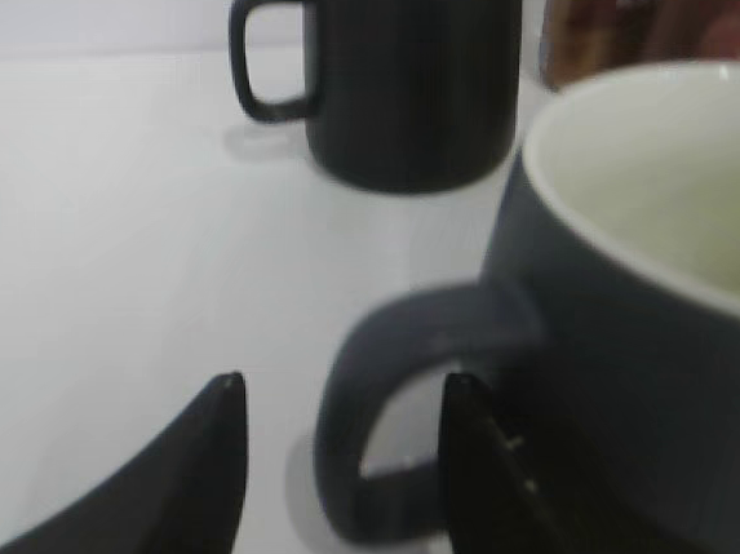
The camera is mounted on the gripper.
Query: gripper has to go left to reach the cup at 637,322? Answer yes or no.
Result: No
